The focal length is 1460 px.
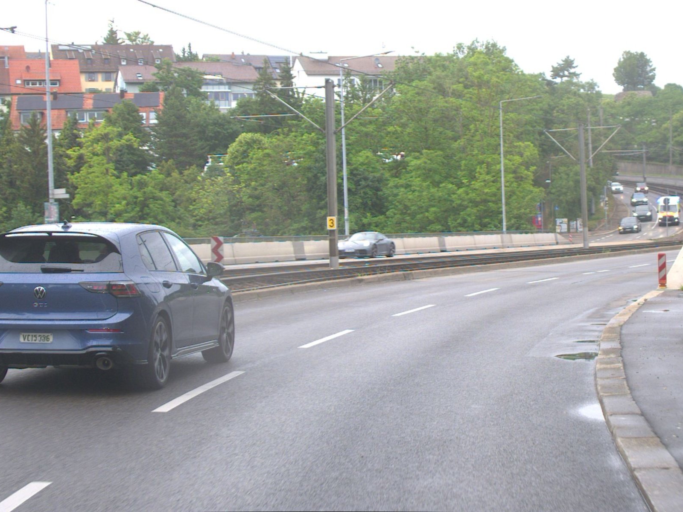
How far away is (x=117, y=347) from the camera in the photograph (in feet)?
38.0

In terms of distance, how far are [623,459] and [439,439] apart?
1354 millimetres

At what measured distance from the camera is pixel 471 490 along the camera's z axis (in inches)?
325

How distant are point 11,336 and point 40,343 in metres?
0.26

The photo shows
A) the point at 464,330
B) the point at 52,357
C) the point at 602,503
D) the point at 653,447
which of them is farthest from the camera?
the point at 464,330

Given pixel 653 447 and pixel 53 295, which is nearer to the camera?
pixel 653 447

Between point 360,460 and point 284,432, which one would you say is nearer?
point 360,460

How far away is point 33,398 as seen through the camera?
11.7 meters

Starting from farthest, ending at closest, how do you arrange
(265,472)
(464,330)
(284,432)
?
(464,330), (284,432), (265,472)

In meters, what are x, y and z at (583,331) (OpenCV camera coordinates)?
(3.21, 0.99, 19.45)

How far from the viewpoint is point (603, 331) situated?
19387 mm

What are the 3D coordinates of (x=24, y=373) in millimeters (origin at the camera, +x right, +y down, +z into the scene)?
(-2517, 925, 11577)

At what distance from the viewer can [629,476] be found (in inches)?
344

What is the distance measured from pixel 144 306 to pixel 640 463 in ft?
15.1

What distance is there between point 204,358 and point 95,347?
3104 millimetres

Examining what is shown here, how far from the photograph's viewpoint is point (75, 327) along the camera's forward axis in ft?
37.6

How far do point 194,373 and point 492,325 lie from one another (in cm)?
722

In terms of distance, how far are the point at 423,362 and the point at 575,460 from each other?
598 centimetres

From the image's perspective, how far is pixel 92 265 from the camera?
11.7 meters

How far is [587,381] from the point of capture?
13603 mm

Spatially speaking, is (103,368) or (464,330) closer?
(103,368)

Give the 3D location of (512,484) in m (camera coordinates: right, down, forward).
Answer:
(0.99, 1.31, 8.48)

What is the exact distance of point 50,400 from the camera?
11.9 metres
